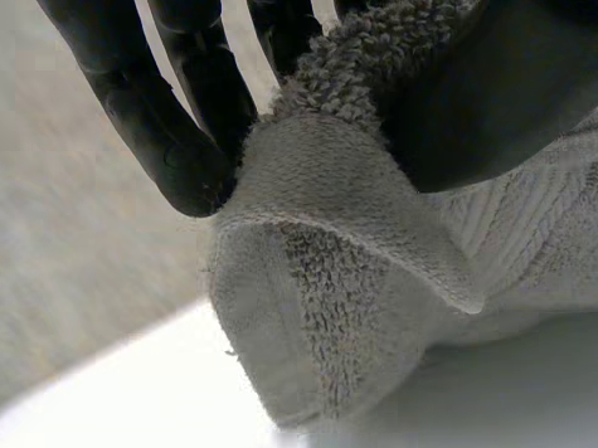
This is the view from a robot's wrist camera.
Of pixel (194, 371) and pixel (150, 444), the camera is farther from pixel (194, 371).
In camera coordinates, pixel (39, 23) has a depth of 539 mm.
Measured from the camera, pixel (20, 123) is 555 mm away.
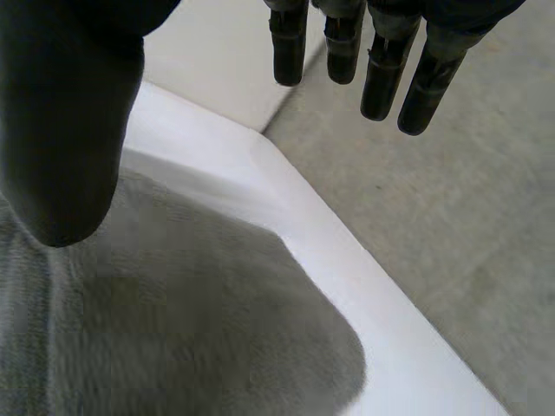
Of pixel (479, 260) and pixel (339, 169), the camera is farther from pixel (339, 169).
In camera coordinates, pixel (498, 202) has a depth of 522 mm.
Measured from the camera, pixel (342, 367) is 332 mm away.
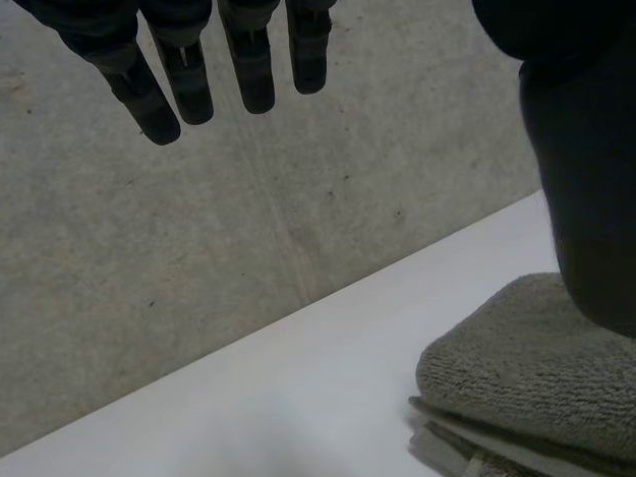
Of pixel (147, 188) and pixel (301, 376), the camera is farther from pixel (147, 188).
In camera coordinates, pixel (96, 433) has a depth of 457 mm.
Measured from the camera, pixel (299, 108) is 622 mm away.
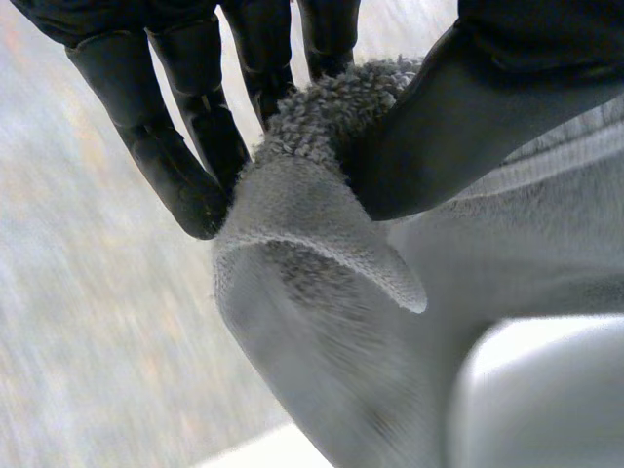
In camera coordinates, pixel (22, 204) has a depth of 451 mm.
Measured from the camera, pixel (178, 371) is 500 mm away.
